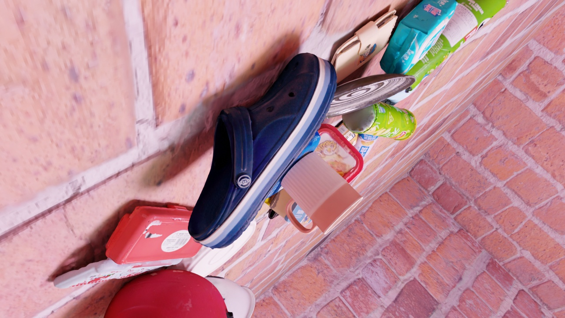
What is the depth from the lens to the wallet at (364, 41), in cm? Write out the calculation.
Edge pixels: (335, 70), (397, 16)
True size across the view: about 11.7 cm
Size in pixels = sqrt((397 - 335)^2 + (70 - 16)^2) = 82 px
Focal length: about 410 px
Depth = focal length * true size / size in pixels = 410 * 11.7 / 82 = 58.5 cm
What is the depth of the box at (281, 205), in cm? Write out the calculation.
Edge pixels: (275, 193), (304, 224)
True size across the view: about 9.4 cm
Size in pixels = sqrt((304 - 275)^2 + (224 - 193)^2) = 42 px
Depth = focal length * true size / size in pixels = 410 * 9.4 / 42 = 91.8 cm
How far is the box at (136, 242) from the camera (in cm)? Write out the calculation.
Edge pixels: (53, 284), (201, 244)
True size across the view: about 21.1 cm
Size in pixels = sqrt((201 - 53)^2 + (284 - 244)^2) = 153 px
Depth = focal length * true size / size in pixels = 410 * 21.1 / 153 = 56.5 cm
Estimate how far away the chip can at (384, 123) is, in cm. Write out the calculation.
Edge pixels: (342, 115), (416, 127)
True size across the view: about 15.1 cm
Size in pixels = sqrt((416 - 342)^2 + (127 - 115)^2) = 75 px
Depth = focal length * true size / size in pixels = 410 * 15.1 / 75 = 82.5 cm
